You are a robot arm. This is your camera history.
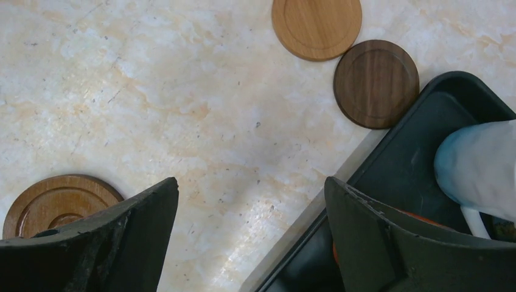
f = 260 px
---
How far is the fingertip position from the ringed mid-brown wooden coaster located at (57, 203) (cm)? Approximately 20.2 centimeters.
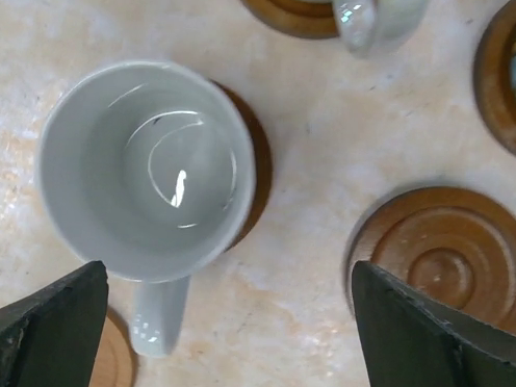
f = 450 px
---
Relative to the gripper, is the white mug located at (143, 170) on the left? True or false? True.
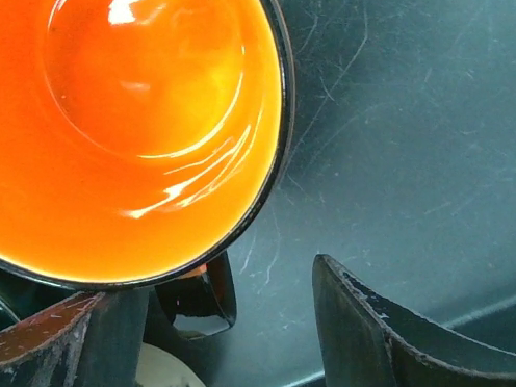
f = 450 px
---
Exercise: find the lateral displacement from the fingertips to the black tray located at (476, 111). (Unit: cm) Right: 9.8 centimeters.
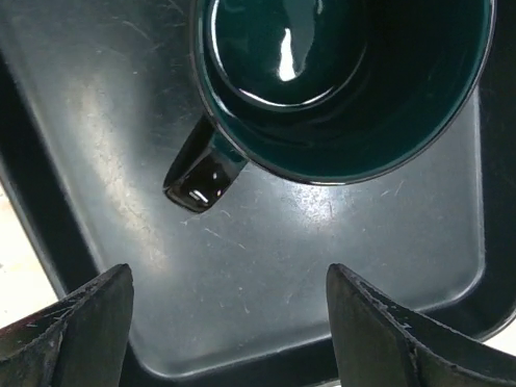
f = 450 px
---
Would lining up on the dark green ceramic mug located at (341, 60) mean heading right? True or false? True.
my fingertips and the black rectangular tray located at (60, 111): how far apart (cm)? Approximately 11.7 centimeters.
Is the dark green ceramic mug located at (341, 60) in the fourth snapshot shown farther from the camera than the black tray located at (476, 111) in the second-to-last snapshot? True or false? True.
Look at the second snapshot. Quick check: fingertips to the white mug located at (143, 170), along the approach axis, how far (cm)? Approximately 11.2 centimeters.
